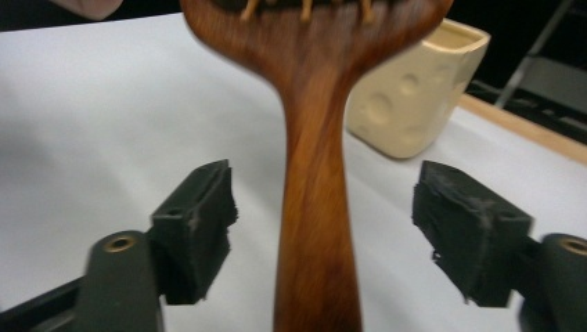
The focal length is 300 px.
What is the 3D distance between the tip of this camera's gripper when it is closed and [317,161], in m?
0.030

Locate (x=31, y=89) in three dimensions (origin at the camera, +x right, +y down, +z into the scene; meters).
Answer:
(-0.272, -0.081, 0.310)

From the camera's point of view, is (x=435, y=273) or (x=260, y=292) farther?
(x=435, y=273)

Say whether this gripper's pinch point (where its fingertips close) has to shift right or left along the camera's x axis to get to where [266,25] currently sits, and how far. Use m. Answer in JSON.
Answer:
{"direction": "left", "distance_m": 0.017}

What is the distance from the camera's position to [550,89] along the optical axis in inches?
53.11

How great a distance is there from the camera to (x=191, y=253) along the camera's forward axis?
0.227 feet

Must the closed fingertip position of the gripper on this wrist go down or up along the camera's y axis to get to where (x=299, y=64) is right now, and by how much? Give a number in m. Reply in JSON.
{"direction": "up", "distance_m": 0.040}

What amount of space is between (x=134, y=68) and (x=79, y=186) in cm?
19.6

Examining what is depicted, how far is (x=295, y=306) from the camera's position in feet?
0.249

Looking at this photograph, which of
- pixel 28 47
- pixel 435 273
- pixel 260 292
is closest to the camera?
pixel 260 292

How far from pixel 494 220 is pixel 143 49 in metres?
0.454

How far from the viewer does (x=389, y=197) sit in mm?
254

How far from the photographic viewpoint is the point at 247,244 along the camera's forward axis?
0.206 metres

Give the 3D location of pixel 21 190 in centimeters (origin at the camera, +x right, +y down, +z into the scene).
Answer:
(-19.7, 1.7, 21.7)

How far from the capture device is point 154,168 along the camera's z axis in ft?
0.813

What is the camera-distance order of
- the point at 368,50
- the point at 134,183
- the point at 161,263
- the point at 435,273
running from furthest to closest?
the point at 134,183 > the point at 435,273 > the point at 368,50 > the point at 161,263

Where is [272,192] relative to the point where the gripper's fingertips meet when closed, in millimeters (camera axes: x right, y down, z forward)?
(-25, 13, 130)

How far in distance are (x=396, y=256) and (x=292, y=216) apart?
0.157 m

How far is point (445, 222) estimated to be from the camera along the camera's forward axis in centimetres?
8.5

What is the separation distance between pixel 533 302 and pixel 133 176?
25.0 centimetres

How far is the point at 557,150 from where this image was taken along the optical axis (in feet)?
1.181

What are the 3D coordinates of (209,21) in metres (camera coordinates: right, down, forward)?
(-0.025, -0.045, 0.092)

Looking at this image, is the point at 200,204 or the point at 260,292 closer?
the point at 200,204

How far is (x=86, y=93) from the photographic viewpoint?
1.037ft

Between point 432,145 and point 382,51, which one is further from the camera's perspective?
point 432,145

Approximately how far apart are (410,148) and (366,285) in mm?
138

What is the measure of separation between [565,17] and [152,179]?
1678 mm
